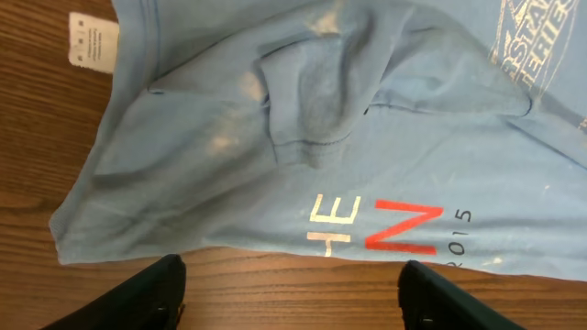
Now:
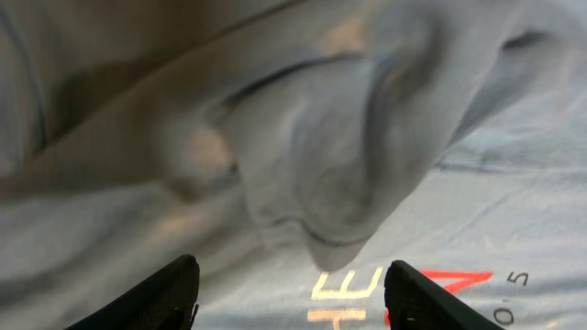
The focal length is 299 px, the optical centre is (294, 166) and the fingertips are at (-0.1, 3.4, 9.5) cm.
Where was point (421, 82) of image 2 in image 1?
[365, 42]
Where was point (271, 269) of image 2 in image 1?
[282, 188]
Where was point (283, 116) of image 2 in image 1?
[294, 66]
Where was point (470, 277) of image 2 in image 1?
[426, 211]
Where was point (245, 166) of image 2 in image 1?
[273, 96]
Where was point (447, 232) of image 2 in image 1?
[403, 168]
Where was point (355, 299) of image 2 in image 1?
[342, 224]
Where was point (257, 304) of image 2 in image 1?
[270, 222]
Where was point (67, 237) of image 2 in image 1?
[157, 145]
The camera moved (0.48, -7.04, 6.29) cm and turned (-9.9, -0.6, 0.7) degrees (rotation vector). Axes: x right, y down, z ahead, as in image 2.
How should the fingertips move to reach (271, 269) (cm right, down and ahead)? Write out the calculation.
In image 1: (282, 188)
Lens distortion: small
Corrected for the turn = (282, 188) rotated by (9.9, 0.6, -0.7) degrees = (285, 136)
Shift in y = 136 - 269 = -133 px
Pixels from centre = 136 - 166 = -30 px
Depth = (focal length × move down - pixels from centre × move ahead) / shift = (299 × (-7.04) - (-30) × 6.29) / (-133) = (-2104.96 - (-188.7)) / (-133) = -1916.26 / (-133) = 14.4 cm
Right of the camera = (x - centre x) × depth / focal length = (271 - 294) × 14.4 / 299 = -1.1 cm
Down from the camera = (y - centre y) × depth / focal length = (269 - 166) × 14.4 / 299 = 5.0 cm
Offset = (right, down, depth) - fingertips = (-1.1, 5.0, 14.4) - (-0.1, 3.4, 9.5) = (-1.0, 1.6, 4.9) cm
Between the fingers? no
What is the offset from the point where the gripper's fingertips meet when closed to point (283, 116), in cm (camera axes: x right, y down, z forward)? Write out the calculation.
In image 1: (294, 66)
Lens distortion: small
Corrected for the turn = (294, 66) rotated by (9.9, 0.6, -0.7) degrees = (296, 4)
Shift in y = 4 - 116 = -112 px
Pixels from centre = 4 - 166 = -162 px
Depth = (focal length × move down - pixels from centre × move ahead) / shift = (299 × (-7.04) - (-162) × 6.29) / (-112) = (-2104.96 - (-1018.98)) / (-112) = -1085.98 / (-112) = 9.7 cm
Right of the camera = (x - centre x) × depth / focal length = (283 - 294) × 9.7 / 299 = -0.4 cm
Down from the camera = (y - centre y) × depth / focal length = (116 - 166) × 9.7 / 299 = -1.6 cm
Offset = (right, down, depth) - fingertips = (-0.4, -1.6, 9.7) - (-0.1, 3.4, 9.5) = (-0.3, -5.0, 0.2) cm
Between the fingers? no
